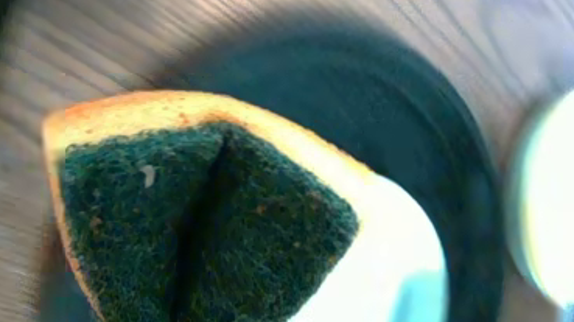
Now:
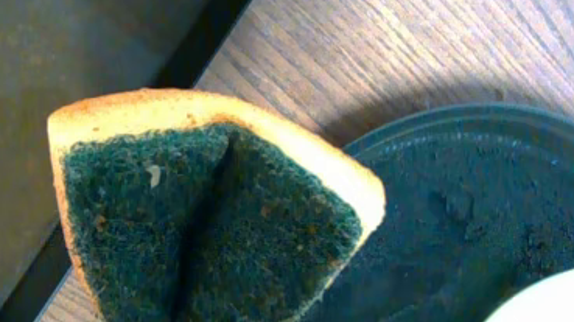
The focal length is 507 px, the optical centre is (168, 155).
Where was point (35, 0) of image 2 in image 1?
out of view
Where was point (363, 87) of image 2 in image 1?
[183, 38]
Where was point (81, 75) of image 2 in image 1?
out of view
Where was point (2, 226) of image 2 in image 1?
out of view
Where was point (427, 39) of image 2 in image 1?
out of view
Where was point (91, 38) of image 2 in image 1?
out of view
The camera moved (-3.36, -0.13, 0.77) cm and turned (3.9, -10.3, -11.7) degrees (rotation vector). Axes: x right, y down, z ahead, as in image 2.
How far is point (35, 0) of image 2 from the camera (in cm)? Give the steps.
Match in image 1: out of view, so can't triangulate
Estimated depth ≈ 21.3 cm
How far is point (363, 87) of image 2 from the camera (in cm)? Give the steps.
Match in image 1: (183, 38)
Lens distortion: small
Corrected for the turn = (183, 38) rotated by (-3.9, 10.3, 11.7) degrees = (295, 86)
Shift in x = 295 − 363 = -68 px
Pixels from centre = 295 − 168 = 127 px
Depth = (focal length × move right − pixels from centre × move ahead) / shift = (507 × (-3.36) − 127 × 0.77) / (-68) = (-1703.52 − 97.79) / (-68) = -1801.31 / (-68) = 26.5 cm
